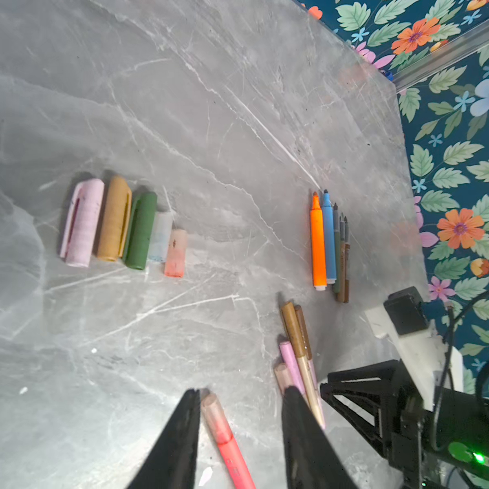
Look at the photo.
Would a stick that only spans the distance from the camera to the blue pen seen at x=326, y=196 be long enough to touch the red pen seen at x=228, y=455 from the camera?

Yes.

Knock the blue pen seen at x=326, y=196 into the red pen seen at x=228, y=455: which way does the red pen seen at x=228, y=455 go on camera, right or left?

Left.

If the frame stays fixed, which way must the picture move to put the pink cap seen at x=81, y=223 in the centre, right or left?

Right.

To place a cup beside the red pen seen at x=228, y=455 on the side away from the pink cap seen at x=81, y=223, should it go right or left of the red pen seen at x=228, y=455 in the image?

Right.

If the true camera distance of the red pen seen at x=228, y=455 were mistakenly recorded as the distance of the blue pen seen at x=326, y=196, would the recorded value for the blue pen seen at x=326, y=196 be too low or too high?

Too low.

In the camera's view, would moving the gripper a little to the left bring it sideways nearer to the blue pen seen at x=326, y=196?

No.

